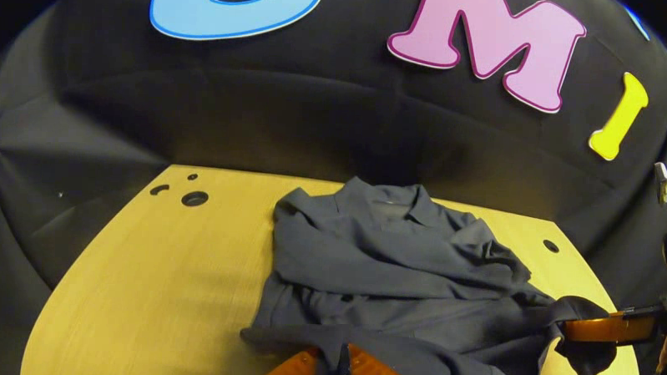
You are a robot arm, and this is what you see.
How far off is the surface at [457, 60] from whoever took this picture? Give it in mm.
351

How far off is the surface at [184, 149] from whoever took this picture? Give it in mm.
510

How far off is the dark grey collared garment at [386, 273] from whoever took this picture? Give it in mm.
312

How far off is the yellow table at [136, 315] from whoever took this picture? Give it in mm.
226

